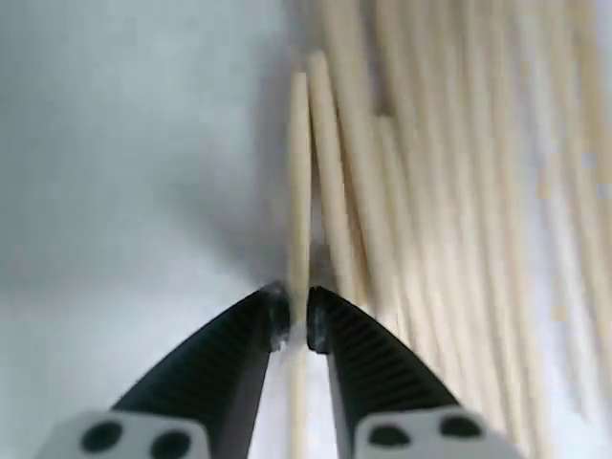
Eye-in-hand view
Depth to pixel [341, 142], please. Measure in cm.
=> 12.8 cm
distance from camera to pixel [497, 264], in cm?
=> 14.0 cm
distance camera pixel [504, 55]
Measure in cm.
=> 13.0 cm
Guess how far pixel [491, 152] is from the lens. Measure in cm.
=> 13.3 cm
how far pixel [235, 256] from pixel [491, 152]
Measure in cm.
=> 8.7 cm
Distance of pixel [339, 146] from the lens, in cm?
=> 12.7 cm
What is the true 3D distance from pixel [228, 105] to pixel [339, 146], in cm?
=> 3.6 cm
